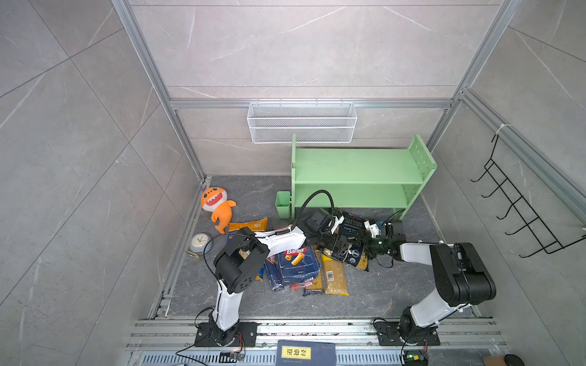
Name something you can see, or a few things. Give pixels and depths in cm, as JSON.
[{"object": "blue Barilla spaghetti box", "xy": [276, 284], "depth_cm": 82.6}]
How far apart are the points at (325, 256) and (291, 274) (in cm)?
17.6
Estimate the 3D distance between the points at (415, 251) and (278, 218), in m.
0.600
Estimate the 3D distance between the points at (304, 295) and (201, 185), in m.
0.832
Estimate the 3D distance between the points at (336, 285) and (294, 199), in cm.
36.6
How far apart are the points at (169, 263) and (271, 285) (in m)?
0.480
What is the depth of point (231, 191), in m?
1.163
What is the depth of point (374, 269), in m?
0.898
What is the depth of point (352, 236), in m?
0.894
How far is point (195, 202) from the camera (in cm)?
117.7
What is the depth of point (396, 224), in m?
0.778
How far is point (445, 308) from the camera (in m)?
0.520
